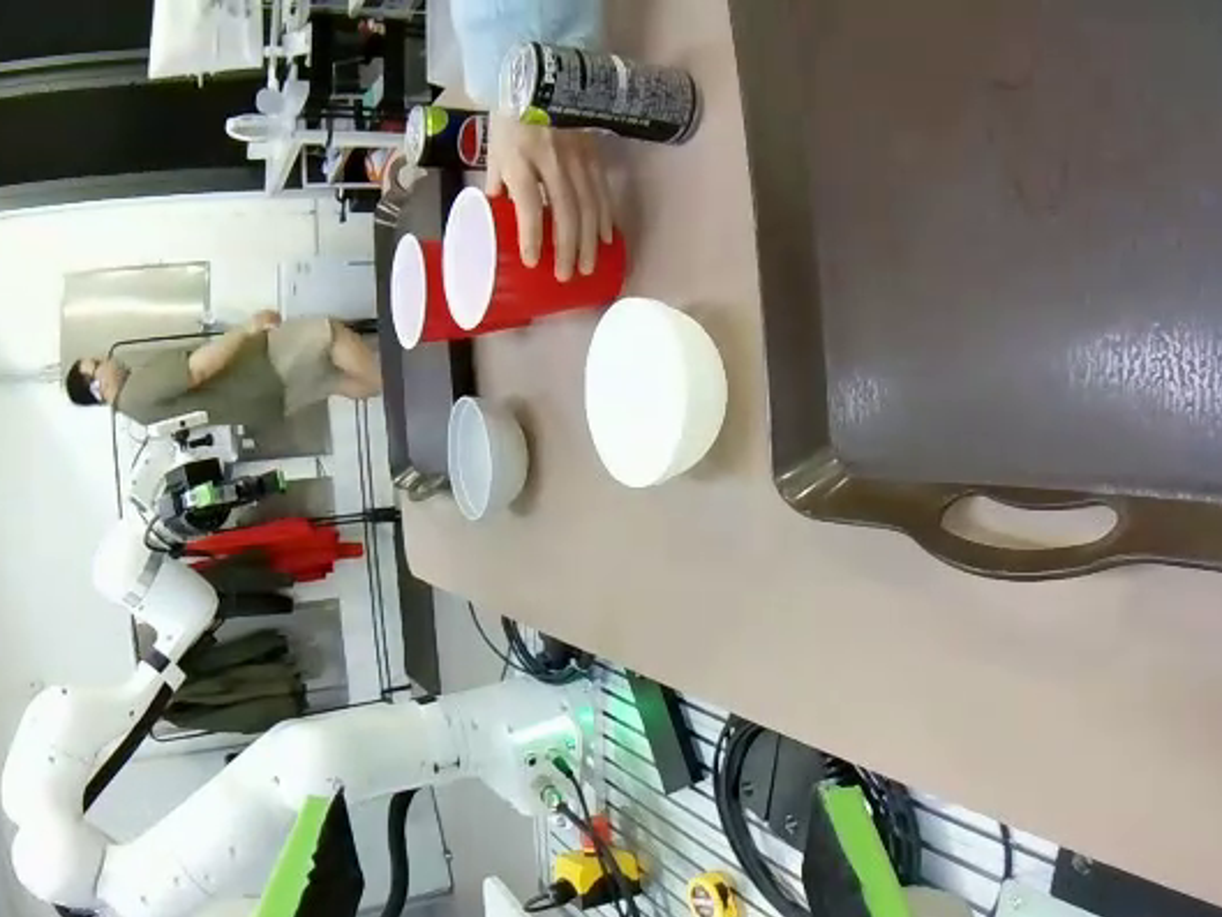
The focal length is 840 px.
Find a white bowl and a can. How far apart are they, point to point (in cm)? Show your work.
White bowl: at (657, 375), depth ≈ 46.3 cm
Can: at (560, 86), depth ≈ 41.4 cm
Difference across the image ≈ 16.8 cm
Depth difference = 46.3 - 41.4 = 4.9 cm
Straight-line distance = √(difference across the image² + depth difference²) = √(16.8² + 4.9²) = 17.5 cm
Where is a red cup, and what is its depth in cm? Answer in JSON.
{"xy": [493, 287], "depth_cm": 52.3}
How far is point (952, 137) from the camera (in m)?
0.30
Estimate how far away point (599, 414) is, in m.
0.53
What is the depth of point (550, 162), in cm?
49.5
